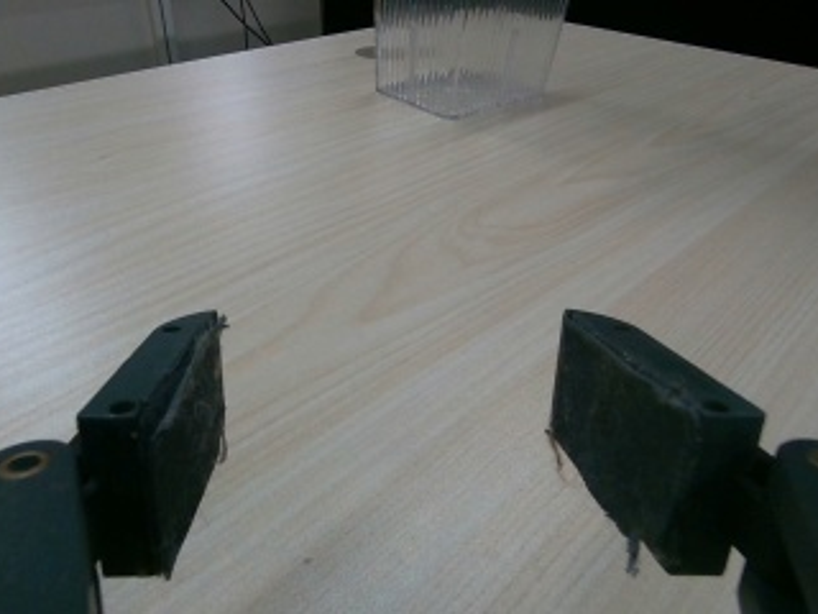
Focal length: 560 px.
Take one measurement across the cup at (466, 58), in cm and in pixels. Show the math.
Physical size ≈ 12.2 cm
Edges: (377, 58), (553, 58)
Apparent size = 553 - 377 = 176 px
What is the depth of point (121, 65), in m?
1.437
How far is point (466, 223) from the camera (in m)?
0.260
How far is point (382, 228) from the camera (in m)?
0.254
